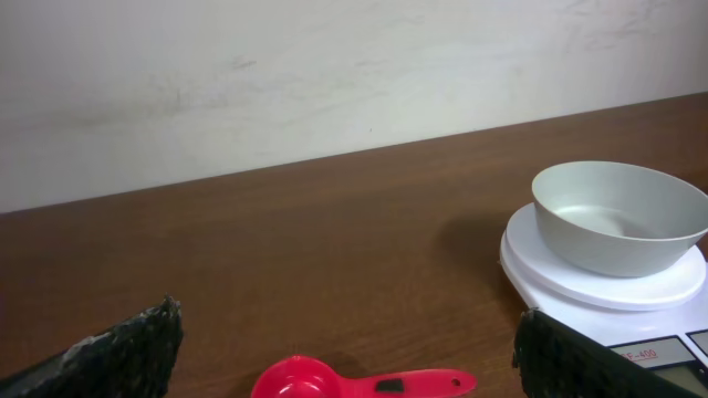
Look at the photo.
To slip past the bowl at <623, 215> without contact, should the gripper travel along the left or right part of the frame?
left

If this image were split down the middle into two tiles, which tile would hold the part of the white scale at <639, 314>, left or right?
right

